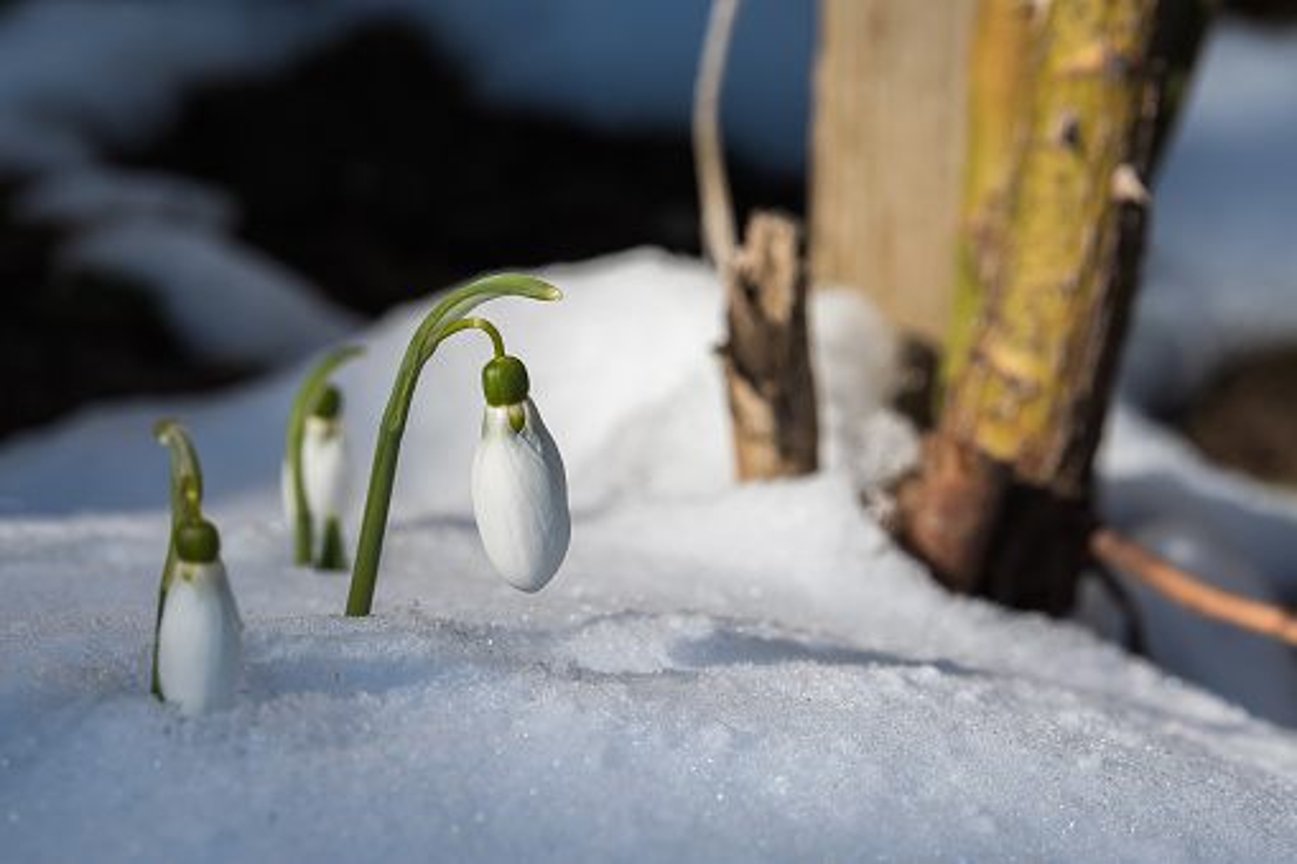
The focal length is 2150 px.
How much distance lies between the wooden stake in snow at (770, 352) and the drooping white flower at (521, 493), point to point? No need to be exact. I'd say 11cm.
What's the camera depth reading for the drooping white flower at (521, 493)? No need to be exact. I'd estimate 24cm.
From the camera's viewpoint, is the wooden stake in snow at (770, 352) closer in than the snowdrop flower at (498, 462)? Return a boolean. False
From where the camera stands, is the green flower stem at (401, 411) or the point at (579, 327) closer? The green flower stem at (401, 411), I think.
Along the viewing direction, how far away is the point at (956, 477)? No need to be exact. About 36cm.
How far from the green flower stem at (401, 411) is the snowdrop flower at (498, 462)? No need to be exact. About 2cm.
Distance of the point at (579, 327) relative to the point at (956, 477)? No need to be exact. Estimated: 11cm.
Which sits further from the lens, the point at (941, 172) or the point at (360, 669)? The point at (941, 172).
